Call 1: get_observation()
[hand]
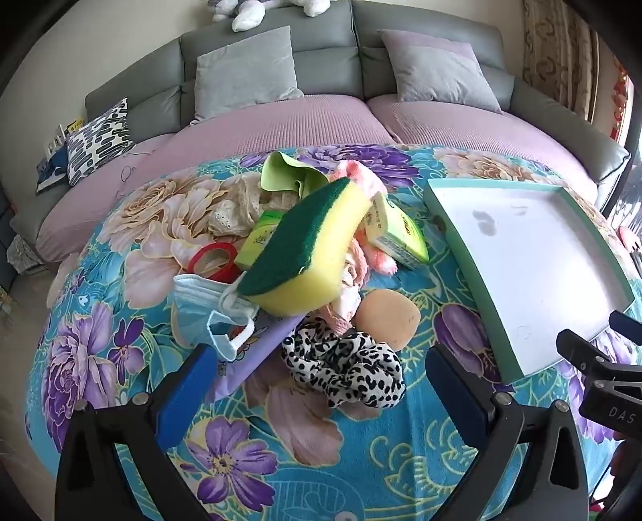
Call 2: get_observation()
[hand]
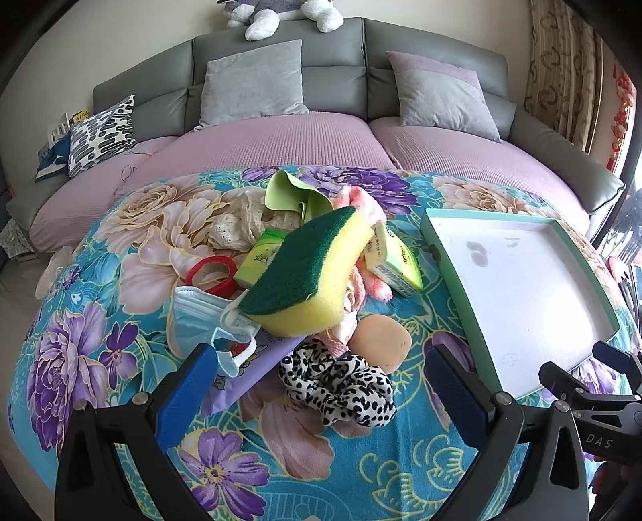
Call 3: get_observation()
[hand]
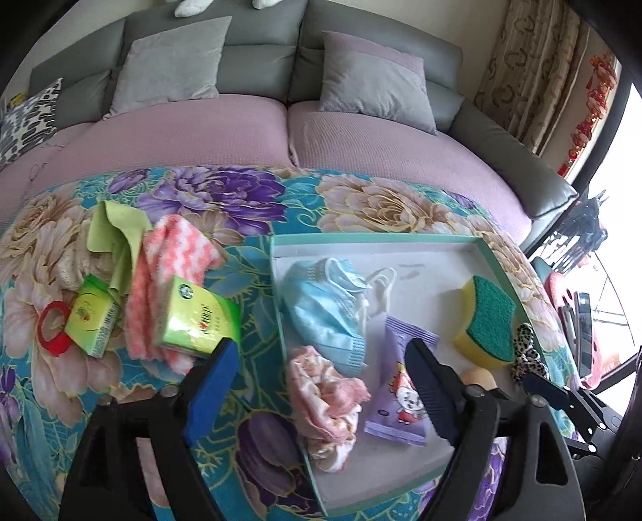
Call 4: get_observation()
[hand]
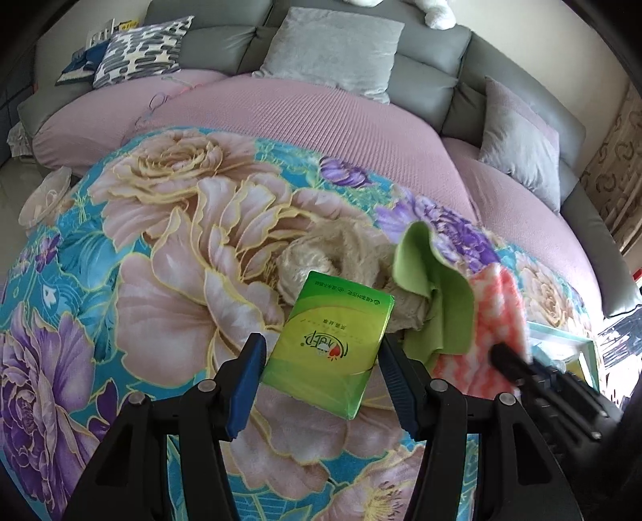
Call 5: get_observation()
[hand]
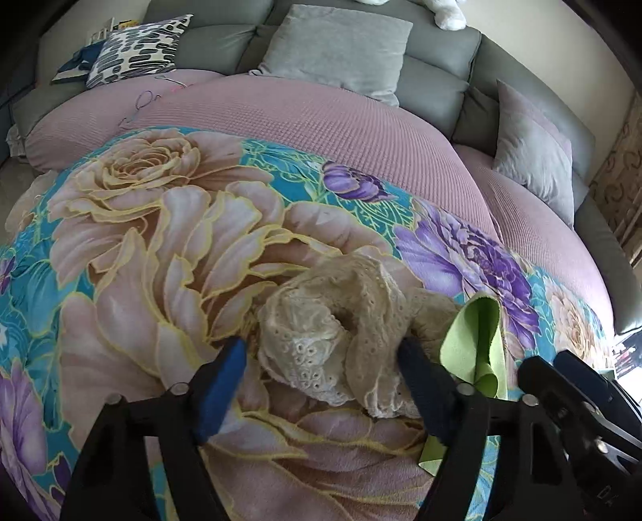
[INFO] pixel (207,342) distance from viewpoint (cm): 12.0
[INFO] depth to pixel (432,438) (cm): 10.9
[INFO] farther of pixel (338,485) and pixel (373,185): pixel (373,185)
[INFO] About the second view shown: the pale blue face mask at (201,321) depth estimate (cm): 16.1
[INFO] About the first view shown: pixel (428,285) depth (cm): 20.6
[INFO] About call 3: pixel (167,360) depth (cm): 14.2
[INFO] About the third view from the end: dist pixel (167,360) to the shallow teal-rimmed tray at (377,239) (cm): 22.4
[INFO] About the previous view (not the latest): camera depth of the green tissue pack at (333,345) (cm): 10.7
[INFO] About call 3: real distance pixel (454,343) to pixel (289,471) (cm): 19.4
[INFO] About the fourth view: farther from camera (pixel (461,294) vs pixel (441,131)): pixel (441,131)
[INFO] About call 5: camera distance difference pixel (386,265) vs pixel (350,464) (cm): 8.1
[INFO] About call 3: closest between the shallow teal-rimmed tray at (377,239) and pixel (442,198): shallow teal-rimmed tray at (377,239)
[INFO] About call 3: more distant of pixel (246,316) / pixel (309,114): pixel (309,114)
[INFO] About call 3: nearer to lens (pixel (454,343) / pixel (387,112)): pixel (454,343)
